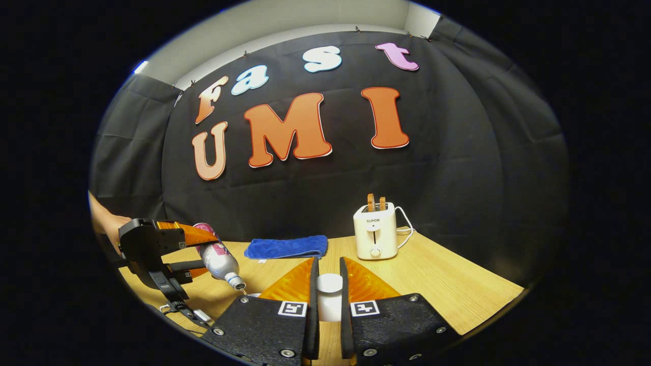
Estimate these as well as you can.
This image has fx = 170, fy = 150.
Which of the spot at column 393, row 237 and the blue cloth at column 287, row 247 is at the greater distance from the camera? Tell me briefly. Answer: Farther: the blue cloth at column 287, row 247
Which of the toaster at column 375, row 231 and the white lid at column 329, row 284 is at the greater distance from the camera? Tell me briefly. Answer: Farther: the toaster
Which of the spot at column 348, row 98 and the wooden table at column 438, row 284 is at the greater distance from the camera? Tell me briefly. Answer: Farther: the spot at column 348, row 98
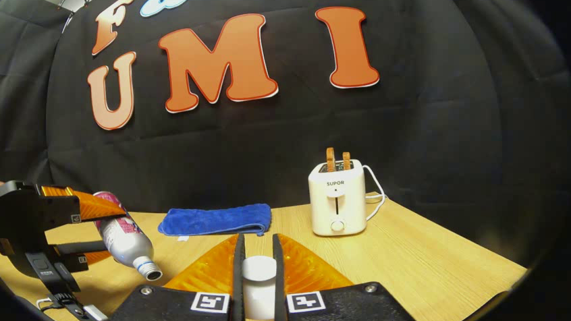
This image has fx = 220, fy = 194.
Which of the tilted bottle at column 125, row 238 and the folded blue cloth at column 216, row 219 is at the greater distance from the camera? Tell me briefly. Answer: Farther: the folded blue cloth
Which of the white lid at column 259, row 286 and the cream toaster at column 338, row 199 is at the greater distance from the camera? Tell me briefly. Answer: Farther: the cream toaster
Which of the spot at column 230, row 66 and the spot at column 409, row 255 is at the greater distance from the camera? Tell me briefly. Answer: Farther: the spot at column 230, row 66
